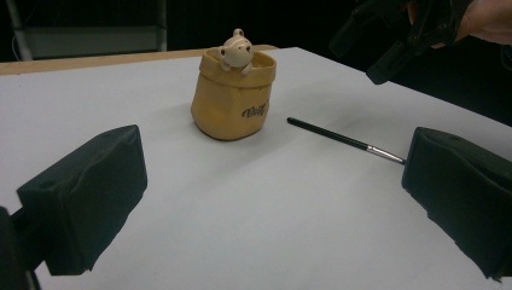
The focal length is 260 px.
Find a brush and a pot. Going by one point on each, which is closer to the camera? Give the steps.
Brush: at (343, 141), depth ≈ 32.1 cm
Pot: at (233, 98), depth ≈ 25.0 cm
Compare the depths: 25.0 < 32.1
Closer: pot
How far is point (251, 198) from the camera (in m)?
0.21
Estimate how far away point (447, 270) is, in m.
0.19
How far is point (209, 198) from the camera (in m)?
0.20
